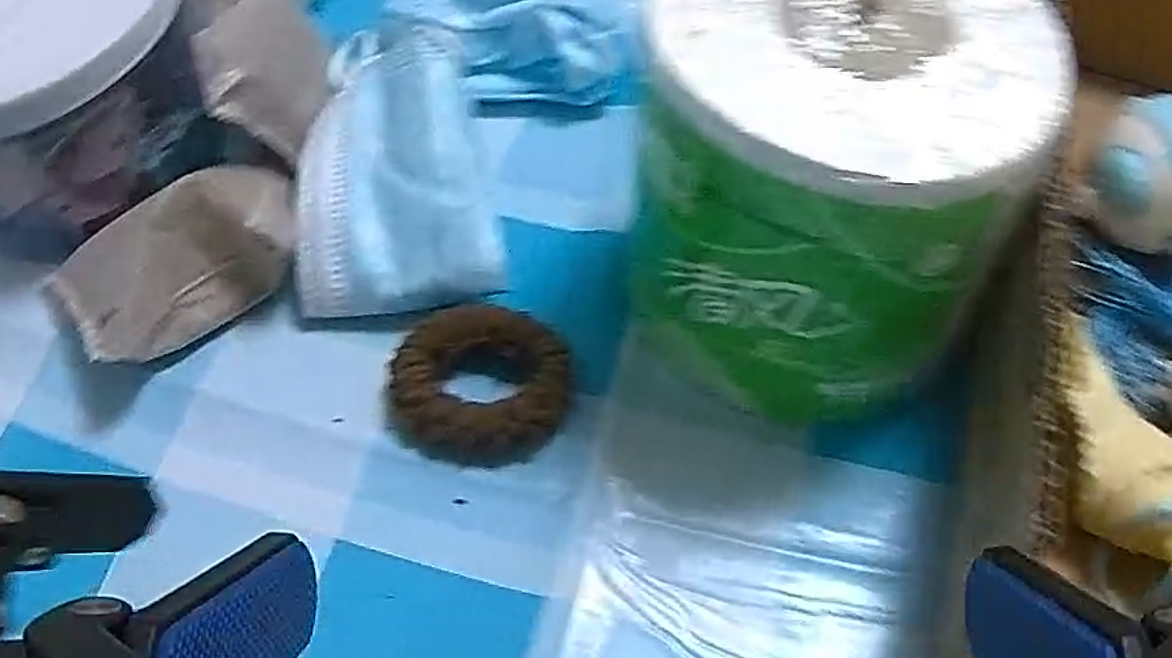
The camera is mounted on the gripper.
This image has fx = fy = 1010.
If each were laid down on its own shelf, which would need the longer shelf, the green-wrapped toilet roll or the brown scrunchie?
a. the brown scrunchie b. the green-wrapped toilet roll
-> b
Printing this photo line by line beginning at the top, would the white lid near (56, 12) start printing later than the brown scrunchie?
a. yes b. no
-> b
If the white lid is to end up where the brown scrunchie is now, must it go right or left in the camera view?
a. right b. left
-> a
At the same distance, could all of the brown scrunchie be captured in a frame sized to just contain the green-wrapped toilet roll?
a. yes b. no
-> a
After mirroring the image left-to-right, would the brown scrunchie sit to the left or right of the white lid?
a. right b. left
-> b
